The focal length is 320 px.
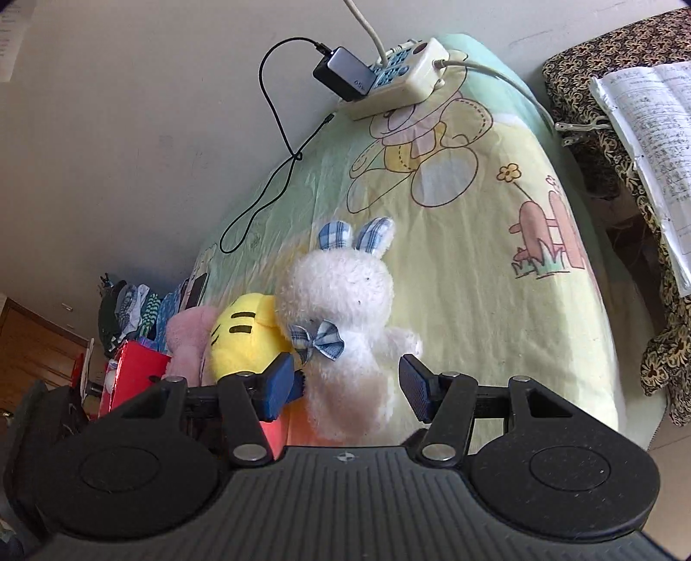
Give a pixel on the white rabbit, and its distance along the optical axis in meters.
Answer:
(341, 319), 0.181 meters

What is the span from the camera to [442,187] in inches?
9.28

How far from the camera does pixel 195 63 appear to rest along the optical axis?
40.2 centimetres

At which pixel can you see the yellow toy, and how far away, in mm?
(242,341), 216 mm

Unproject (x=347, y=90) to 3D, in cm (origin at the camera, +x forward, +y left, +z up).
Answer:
(34.2, 0.1, 22.8)

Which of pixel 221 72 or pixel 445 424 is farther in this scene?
pixel 221 72

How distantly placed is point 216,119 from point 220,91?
6.2 cm

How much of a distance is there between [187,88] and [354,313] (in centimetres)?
52.8

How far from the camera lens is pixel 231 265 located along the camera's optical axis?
53.4 cm

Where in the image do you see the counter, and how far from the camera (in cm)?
[475,259], 18.8 cm

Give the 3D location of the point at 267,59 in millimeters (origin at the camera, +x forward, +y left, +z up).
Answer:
(410, 126, 346)

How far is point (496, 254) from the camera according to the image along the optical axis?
0.583 ft

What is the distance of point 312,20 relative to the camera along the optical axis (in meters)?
0.352

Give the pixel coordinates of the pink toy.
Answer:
[190, 337]

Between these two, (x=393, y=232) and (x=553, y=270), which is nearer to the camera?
(x=553, y=270)

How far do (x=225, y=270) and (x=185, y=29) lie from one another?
17.07 inches

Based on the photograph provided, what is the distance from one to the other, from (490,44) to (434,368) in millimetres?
471

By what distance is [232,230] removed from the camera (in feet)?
2.036

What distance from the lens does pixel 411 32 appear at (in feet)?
1.177

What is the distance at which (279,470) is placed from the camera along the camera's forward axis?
0.170 feet

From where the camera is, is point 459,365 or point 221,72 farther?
point 221,72
